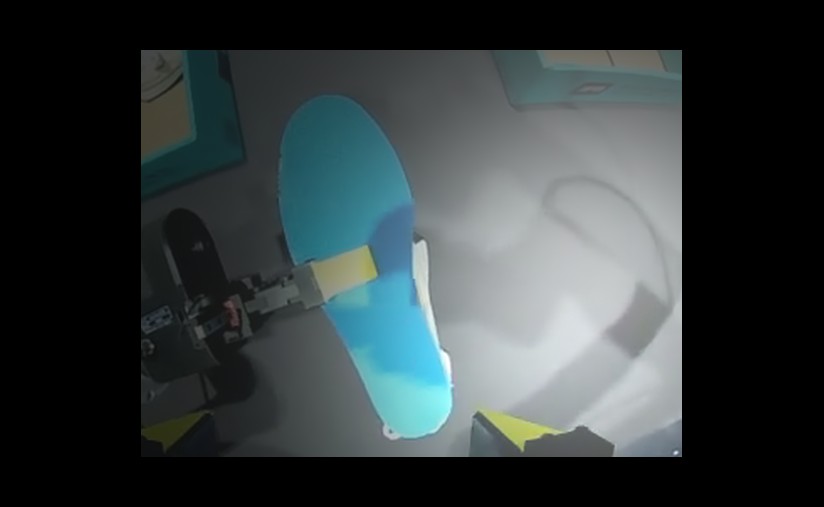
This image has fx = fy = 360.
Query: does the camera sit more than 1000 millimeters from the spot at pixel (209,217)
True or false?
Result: False
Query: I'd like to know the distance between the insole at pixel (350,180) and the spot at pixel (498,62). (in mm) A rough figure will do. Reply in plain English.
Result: 377 millimeters or so.
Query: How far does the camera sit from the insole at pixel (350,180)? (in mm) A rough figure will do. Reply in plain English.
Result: About 229 millimeters from the camera.
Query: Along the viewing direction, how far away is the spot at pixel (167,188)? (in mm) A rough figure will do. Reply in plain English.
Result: Around 468 millimeters.
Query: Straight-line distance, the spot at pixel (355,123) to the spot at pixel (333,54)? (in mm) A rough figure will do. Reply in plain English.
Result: About 322 millimeters.
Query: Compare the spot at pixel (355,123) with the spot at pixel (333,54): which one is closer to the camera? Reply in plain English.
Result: It looks like the spot at pixel (355,123) is nearer.
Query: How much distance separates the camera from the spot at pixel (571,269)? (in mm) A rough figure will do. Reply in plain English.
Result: The spot at pixel (571,269) sits about 505 millimeters away.
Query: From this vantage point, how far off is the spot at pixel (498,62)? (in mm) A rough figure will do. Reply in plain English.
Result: Depth: 466 millimeters.
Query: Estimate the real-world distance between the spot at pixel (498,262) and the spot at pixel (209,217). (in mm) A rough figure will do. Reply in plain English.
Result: That's roughly 434 millimeters.
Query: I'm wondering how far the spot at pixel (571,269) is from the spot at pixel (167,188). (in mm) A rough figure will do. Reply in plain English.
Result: Around 645 millimeters, point to point.
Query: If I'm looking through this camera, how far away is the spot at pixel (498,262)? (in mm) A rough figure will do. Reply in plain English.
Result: 500 millimeters.
